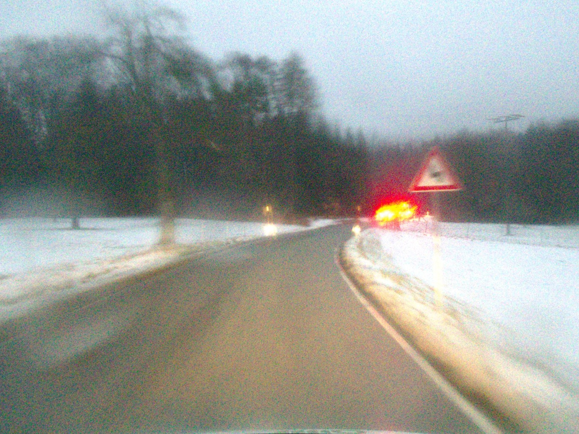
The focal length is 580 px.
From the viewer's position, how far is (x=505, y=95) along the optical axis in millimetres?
9634

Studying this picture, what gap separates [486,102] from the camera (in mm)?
9631

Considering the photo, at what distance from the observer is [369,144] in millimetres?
9991

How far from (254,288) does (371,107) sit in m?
4.73

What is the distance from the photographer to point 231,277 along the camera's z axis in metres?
15.0

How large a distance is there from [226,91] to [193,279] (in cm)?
1393

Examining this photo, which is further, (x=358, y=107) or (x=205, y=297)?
(x=205, y=297)

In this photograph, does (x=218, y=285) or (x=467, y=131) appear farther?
(x=218, y=285)

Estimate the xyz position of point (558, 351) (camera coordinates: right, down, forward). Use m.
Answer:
(3.67, 1.75, 7.97)

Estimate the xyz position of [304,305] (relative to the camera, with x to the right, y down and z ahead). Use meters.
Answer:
(0.27, 1.48, 10.30)

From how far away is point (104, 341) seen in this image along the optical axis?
738cm

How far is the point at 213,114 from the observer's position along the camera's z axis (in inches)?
1220

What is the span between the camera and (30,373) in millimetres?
6043

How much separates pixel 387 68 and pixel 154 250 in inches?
681

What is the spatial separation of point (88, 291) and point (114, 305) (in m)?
2.52

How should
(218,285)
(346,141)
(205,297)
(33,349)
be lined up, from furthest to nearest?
(218,285)
(205,297)
(346,141)
(33,349)

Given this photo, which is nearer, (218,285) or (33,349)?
(33,349)

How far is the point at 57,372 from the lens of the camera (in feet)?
19.7

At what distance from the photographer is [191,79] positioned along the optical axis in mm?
26042

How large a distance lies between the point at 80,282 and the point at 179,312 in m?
7.06

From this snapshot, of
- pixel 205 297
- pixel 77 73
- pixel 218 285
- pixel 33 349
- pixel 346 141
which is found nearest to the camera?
pixel 33 349

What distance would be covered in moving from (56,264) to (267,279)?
7.33 m

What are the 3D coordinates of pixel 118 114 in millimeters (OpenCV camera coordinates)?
(-8233, -4714, 28084)
